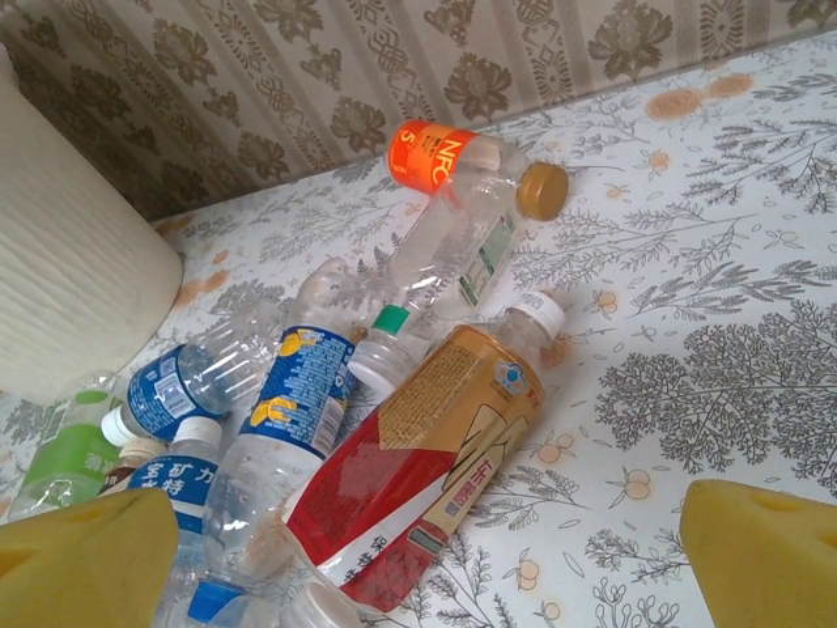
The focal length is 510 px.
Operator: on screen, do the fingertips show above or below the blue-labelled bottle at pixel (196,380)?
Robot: below
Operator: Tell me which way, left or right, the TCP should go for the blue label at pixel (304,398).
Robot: left
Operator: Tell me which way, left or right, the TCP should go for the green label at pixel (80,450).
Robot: left
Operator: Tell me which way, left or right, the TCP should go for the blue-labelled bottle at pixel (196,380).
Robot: left
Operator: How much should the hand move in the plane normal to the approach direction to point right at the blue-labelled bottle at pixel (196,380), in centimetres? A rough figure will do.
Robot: left by 16 centimetres, down by 12 centimetres
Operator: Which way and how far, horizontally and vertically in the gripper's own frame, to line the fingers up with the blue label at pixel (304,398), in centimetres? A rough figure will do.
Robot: left by 7 centimetres, down by 10 centimetres
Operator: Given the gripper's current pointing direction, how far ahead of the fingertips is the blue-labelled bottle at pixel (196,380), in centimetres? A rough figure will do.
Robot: 24 centimetres
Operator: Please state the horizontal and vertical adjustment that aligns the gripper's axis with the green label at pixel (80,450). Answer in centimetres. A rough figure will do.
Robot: left by 25 centimetres, down by 18 centimetres
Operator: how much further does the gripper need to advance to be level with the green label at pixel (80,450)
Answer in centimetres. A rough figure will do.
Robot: 23 centimetres
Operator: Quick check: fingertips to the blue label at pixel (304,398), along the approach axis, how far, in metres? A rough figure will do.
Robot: 0.19 metres
